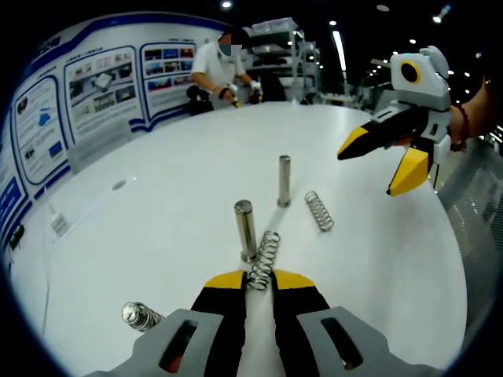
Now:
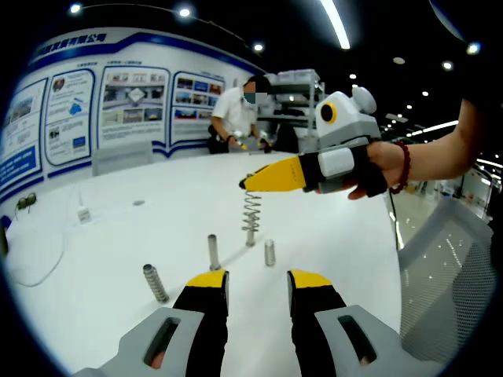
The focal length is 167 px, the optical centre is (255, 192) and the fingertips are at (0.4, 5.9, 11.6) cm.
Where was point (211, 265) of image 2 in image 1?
[242, 254]
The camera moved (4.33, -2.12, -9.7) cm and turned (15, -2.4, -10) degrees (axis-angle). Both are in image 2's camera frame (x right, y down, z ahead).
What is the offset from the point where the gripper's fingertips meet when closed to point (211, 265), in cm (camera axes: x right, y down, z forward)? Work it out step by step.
Match in image 1: (242, 254)
Lens distortion: too large to triangulate
Estimated depth ≈ 21.1 cm
Right of the camera ≈ -6.1 cm
Down from the camera ≈ 10.2 cm
Offset = (right, down, depth) - fingertips = (-6.1, 10.2, 21.1) - (0.4, 5.9, 11.6) = (-6.5, 4.3, 9.5) cm
Would closing now pinch that exact spot? no
